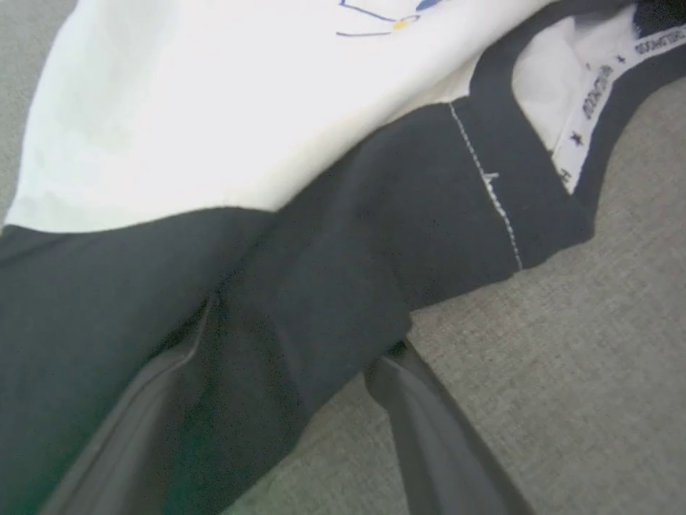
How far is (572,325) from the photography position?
116 mm

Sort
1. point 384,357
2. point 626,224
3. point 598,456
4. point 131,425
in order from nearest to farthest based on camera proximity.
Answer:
point 131,425 → point 384,357 → point 598,456 → point 626,224

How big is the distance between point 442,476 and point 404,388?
1.8cm

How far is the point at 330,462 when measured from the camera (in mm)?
89

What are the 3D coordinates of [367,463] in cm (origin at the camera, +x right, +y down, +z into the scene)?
(0.6, 5.2, 9.1)

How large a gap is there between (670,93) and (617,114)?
6.0 centimetres

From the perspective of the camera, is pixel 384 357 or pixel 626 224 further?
pixel 626 224

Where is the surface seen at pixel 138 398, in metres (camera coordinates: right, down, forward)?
(-0.039, 0.027, 0.063)

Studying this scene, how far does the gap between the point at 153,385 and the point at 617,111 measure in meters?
0.170

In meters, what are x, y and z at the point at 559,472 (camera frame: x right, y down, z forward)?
(0.059, 0.059, 0.102)

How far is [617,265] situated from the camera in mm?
126

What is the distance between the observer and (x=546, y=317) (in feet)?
0.382

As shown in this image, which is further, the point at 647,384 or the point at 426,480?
the point at 647,384

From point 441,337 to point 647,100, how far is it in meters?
0.145

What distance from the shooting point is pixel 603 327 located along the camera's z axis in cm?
11.8

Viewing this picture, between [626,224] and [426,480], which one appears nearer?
[426,480]

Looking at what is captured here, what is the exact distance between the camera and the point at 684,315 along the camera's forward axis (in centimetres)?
12.3

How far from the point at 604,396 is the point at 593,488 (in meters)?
0.025

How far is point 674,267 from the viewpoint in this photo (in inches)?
5.08

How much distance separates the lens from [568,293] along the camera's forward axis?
0.394 feet

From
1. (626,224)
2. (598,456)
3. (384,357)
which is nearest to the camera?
(384,357)

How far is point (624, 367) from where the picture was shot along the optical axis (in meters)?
0.114
